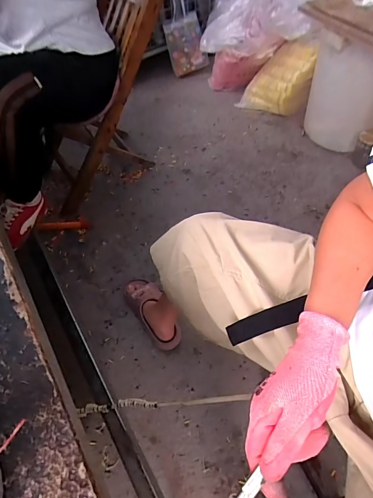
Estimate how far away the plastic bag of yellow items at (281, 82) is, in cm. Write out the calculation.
Edge pixels: (295, 40), (279, 115)
Real size: about 32.2 cm
Size in the image = sqrt((295 - 279)^2 + (115 - 40)^2) = 77 px
Focal length: about 330 px
Depth = focal length * real size / size in the image = 330 * 32.2 / 77 = 138.0 cm
